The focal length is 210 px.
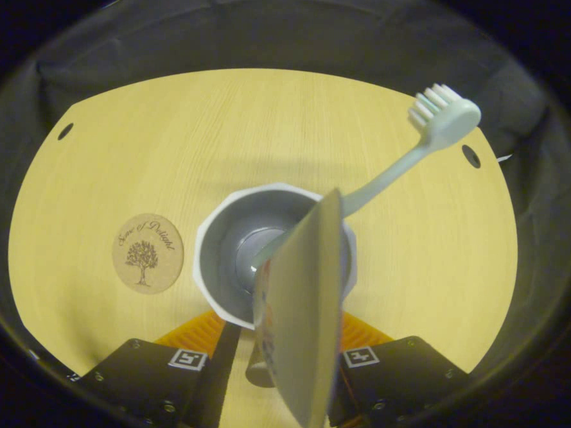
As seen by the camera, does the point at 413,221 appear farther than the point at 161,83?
No

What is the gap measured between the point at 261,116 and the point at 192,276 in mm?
221

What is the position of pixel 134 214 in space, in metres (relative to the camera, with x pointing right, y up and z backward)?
(-0.160, 0.000, -0.176)

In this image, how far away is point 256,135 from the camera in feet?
0.72

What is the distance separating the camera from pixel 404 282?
0.567ft

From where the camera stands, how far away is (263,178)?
0.657ft

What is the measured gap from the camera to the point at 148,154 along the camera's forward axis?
0.20 m

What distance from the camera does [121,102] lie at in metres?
0.24

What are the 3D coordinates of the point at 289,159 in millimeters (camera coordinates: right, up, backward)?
(5, 65, -210)

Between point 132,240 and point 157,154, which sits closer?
point 132,240

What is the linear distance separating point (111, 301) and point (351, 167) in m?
0.32

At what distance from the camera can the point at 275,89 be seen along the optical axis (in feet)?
0.83

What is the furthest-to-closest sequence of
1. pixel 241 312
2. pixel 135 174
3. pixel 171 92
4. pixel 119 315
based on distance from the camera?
pixel 171 92 → pixel 135 174 → pixel 119 315 → pixel 241 312

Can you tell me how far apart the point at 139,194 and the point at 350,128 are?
26.7 centimetres

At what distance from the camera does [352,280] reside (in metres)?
0.08

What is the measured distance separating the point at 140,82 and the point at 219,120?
288 millimetres

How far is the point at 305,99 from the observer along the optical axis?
247 mm

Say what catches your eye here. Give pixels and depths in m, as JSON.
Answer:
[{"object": "tabletop", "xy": [131, 144], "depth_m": 0.205}]
